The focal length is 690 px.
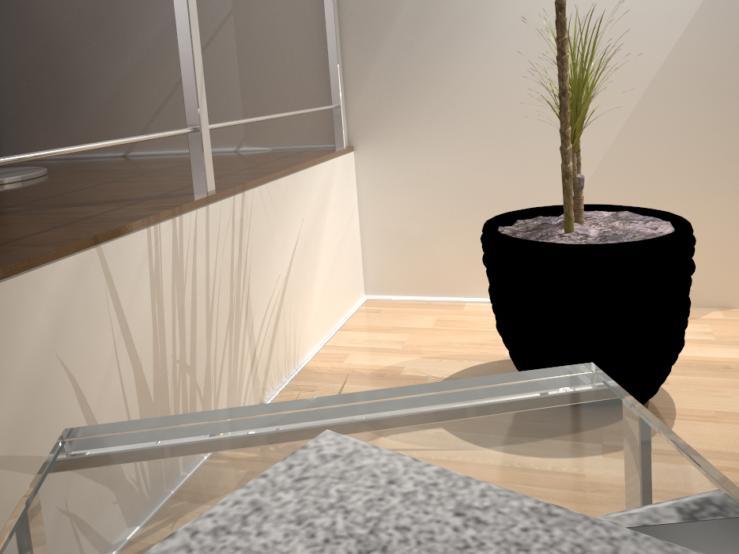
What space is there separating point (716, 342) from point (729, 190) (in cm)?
39

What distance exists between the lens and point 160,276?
1.08 m

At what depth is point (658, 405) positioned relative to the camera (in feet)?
4.37

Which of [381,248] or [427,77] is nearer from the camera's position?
[427,77]

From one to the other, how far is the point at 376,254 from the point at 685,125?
0.88m

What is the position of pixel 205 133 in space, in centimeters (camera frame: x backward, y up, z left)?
(-121, 26, 29)

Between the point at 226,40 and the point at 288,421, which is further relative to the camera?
the point at 226,40

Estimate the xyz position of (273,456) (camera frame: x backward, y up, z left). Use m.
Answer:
(-0.46, -0.11, 0.06)

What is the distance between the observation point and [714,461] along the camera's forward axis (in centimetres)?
115

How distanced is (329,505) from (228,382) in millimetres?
1105

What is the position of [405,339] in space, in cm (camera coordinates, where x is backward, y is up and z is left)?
(-174, -15, -9)

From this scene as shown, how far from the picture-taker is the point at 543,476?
0.42 meters

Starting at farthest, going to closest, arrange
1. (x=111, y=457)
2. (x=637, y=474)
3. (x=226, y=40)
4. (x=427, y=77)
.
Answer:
(x=226, y=40)
(x=427, y=77)
(x=111, y=457)
(x=637, y=474)

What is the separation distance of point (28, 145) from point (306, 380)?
141 cm

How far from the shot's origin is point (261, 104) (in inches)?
78.3

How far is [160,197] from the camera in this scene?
1.22 metres

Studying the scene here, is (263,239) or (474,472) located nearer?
(474,472)

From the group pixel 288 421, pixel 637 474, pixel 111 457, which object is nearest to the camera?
pixel 637 474

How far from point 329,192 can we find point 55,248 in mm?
971

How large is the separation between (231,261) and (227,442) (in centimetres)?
84

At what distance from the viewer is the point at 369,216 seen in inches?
78.4

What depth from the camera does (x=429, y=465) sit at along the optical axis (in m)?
0.25

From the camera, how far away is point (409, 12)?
179cm
